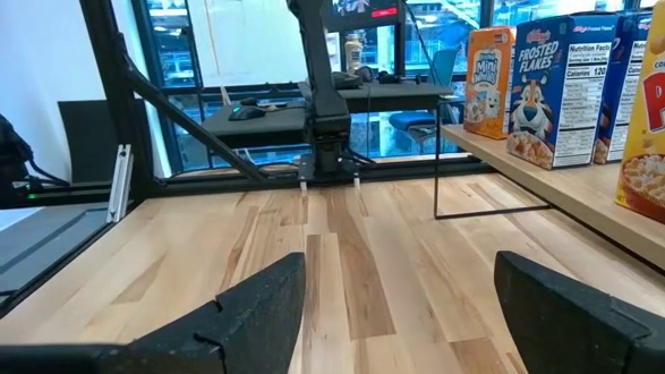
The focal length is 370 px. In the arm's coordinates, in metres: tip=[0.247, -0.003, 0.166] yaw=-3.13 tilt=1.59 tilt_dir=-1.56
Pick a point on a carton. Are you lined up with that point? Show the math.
Carton: pixel (636, 22)
Where the gripper would land if it went straight down: below the image
Gap right in the image ≈ 0.200 m
Gap up in the image ≈ 0.220 m
Image right, in the arm's axes = (cos(yaw), sin(yaw)) = (cos(-3.13), sin(-3.13)) = (-1.000, -0.012)
Image up, in the arm's axes = (-sin(yaw), cos(yaw)) = (0.012, -1.000)
Move = gap right * image right + gap up * image up = 0.200 * (-1.000, -0.012) + 0.220 * (0.012, -1.000) = (-0.197, -0.222) m
New position = tip + move = (0.247, -0.003) + (-0.197, -0.222) = (0.050, -0.225) m
Length of the move = sqrt((-0.197)^2 + (-0.222)^2) = 0.297 m
Lined up (within 0.02 m)? 0.297 >= 0.02, so no
